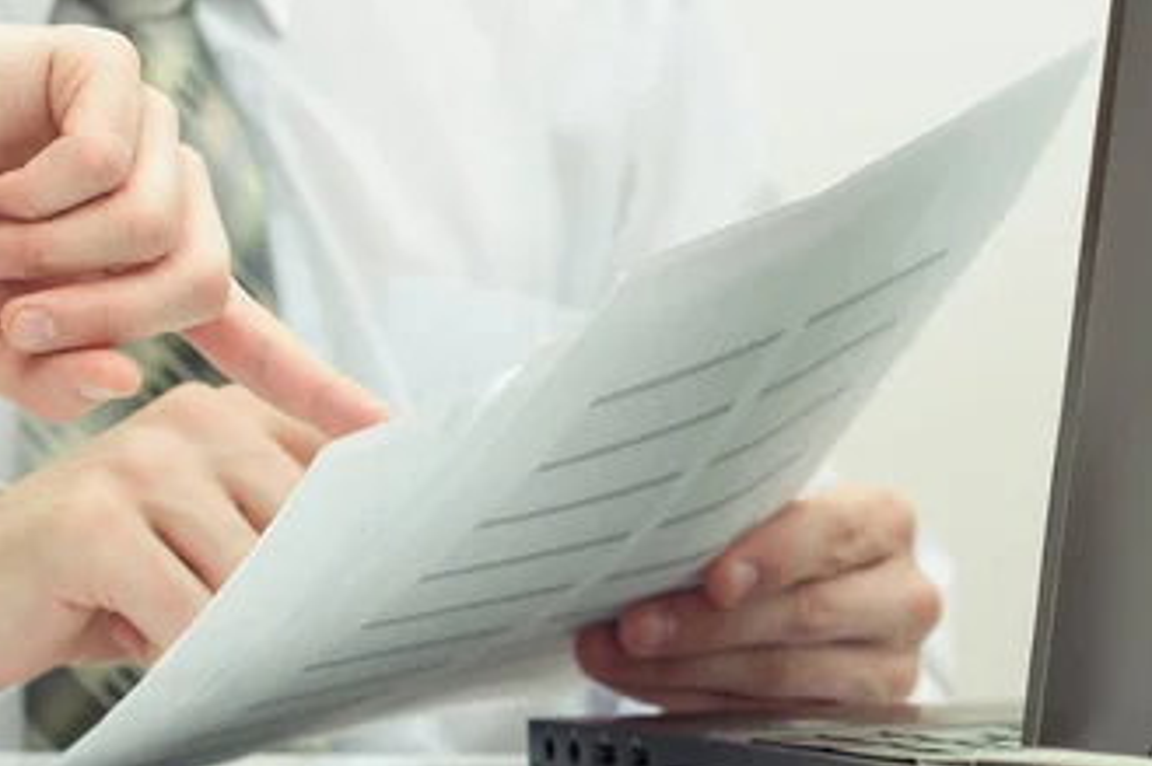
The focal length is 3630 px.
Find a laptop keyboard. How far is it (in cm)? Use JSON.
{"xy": [898, 743], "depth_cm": 106.7}
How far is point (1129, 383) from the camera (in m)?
0.869
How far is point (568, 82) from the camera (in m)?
1.967
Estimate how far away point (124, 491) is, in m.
1.215
